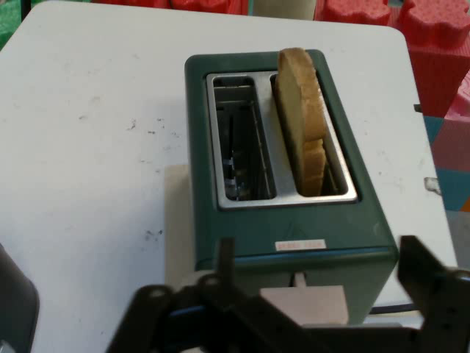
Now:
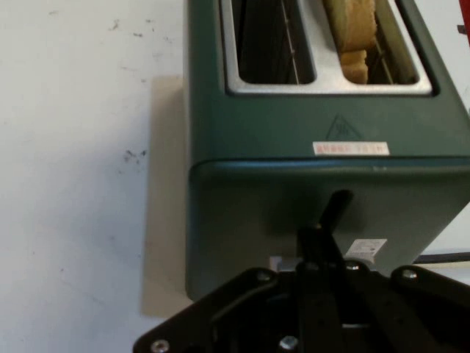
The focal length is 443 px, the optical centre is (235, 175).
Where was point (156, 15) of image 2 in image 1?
[165, 113]
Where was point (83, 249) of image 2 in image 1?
[116, 316]
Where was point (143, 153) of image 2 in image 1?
[160, 232]
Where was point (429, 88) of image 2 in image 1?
[355, 196]
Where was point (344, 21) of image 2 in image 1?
[295, 151]
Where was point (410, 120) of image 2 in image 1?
[341, 221]
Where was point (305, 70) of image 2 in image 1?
[271, 185]
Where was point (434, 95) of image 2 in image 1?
[359, 200]
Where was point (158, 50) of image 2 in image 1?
[168, 144]
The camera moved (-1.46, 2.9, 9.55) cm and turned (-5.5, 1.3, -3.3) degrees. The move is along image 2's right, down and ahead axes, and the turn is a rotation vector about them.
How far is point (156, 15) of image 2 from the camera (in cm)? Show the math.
Match in image 1: (165, 113)
Lens distortion: small
With the camera's turn undone = (165, 113) rotated by (5.5, -1.3, 3.3) degrees = (158, 64)
Parallax in y = 64 - 15 = 49 px
Pixels from centre = 64 - 175 = -111 px
Depth = (focal length × move down - pixels from centre × move ahead) / parallax = (443 × 2.9 - (-111) × 9.55) / 49 = (1284.7 - (-1060.05)) / 49 = 2344.75 / 49 = 47.9 cm
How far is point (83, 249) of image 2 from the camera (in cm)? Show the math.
Match in image 1: (116, 316)
Lens distortion: small
With the camera's turn undone = (116, 316) rotated by (5.5, -1.3, 3.3) degrees = (102, 264)
Parallax in x = 102 - 83 = 19 px
Pixels from centre = 102 - 235 = -133 px
Depth = (focal length × move right - pixels from centre × move ahead) / parallax = (443 × (-1.46) - (-133) × 9.55) / 19 = (-646.78 - (-1270.15)) / 19 = 623.37 / 19 = 32.8 cm
